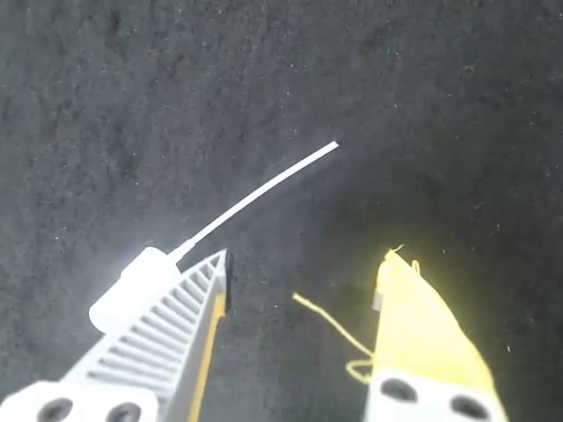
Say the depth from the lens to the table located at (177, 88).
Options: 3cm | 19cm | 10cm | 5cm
19cm

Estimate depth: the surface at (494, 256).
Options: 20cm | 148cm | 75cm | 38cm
20cm

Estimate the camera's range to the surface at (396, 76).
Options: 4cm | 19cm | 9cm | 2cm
19cm

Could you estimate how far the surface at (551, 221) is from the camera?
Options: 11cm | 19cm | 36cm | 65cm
19cm

